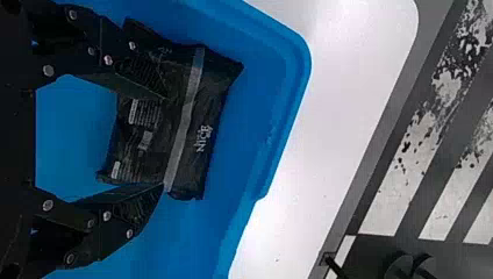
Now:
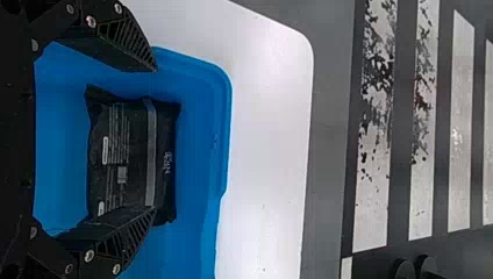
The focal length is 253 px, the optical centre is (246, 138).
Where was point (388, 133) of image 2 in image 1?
[444, 128]
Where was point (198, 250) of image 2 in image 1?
[217, 246]
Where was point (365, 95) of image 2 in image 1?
[435, 81]
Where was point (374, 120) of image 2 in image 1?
[434, 110]
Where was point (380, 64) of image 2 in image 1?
[470, 47]
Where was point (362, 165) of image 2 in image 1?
[400, 154]
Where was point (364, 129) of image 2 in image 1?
[418, 118]
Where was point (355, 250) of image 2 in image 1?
[360, 231]
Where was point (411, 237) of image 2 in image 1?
[421, 236]
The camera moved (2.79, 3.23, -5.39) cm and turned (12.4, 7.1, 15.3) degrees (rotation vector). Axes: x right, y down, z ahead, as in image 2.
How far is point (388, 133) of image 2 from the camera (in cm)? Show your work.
Match in image 1: (444, 128)
Lens distortion: small
Corrected for the turn = (444, 128) rotated by (-12.4, -7.1, -15.3) degrees = (395, 137)
Parallax in x = 395 - 388 = 7 px, too small to triangulate
Estimated depth ≈ 189.7 cm
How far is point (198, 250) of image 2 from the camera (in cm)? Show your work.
Match in image 1: (217, 246)
Lens distortion: small
Corrected for the turn = (217, 246) rotated by (-12.4, -7.1, -15.3) degrees = (221, 330)
Parallax in y = 330 - 250 = 80 px
Pixels from centre = 330 - 138 = 192 px
Depth = (focal length * move down - pixels from centre * move ahead) / parallax = (253 * 3.23 - 192 * (-5.39)) / 80 = (817.19 - (-1034.88)) / 80 = 1852.07 / 80 = 23.2 cm
